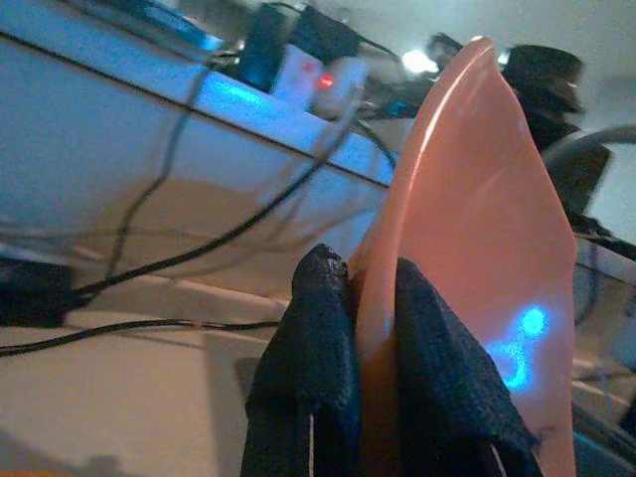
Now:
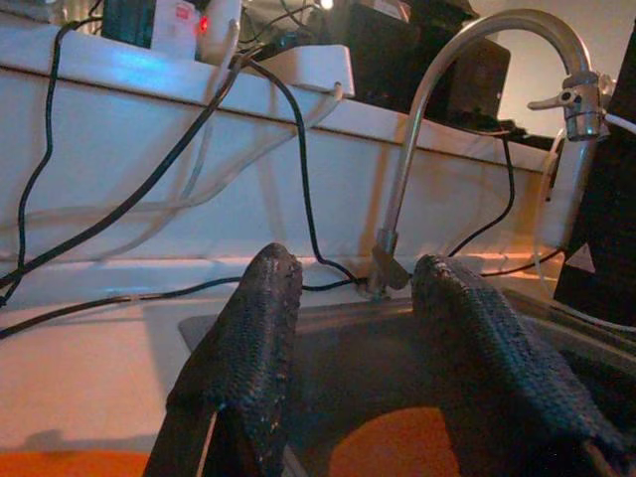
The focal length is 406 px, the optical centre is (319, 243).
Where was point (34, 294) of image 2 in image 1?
[109, 300]
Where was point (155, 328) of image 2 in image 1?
[213, 361]
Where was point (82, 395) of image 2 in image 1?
[140, 419]
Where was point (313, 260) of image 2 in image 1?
hidden
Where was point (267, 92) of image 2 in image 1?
[371, 155]
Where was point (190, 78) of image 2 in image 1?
[304, 128]
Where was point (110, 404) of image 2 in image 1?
[164, 438]
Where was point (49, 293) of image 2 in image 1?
[124, 302]
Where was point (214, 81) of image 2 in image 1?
[326, 136]
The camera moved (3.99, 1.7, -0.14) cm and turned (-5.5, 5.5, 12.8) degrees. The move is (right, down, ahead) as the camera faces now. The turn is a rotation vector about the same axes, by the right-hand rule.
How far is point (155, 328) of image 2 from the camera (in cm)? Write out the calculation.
Match in image 1: (213, 361)
Lens distortion: small
With the camera's turn undone = (213, 361) rotated by (5.5, -5.5, -12.8) degrees = (199, 347)
Disparity in x = 199 - 155 = 44 px
Pixels from centre = 199 - 319 = -120 px
Depth = (focal length × move right - pixels from centre × move ahead) / disparity = (406 × 3.99 - (-120) × (-0.14)) / 44 = (1619.94 - 16.8) / 44 = 1603.14 / 44 = 36.4 cm
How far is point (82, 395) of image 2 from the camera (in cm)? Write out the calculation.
Match in image 1: (140, 419)
Lens distortion: small
With the camera's turn undone = (140, 419) rotated by (5.5, -5.5, -12.8) degrees = (140, 420)
Disparity in x = 140 - 82 = 58 px
Pixels from centre = 140 - 319 = -179 px
Depth = (focal length × move right - pixels from centre × move ahead) / disparity = (406 × 3.99 - (-179) × (-0.14)) / 58 = (1619.94 - 25.06) / 58 = 1594.88 / 58 = 27.5 cm
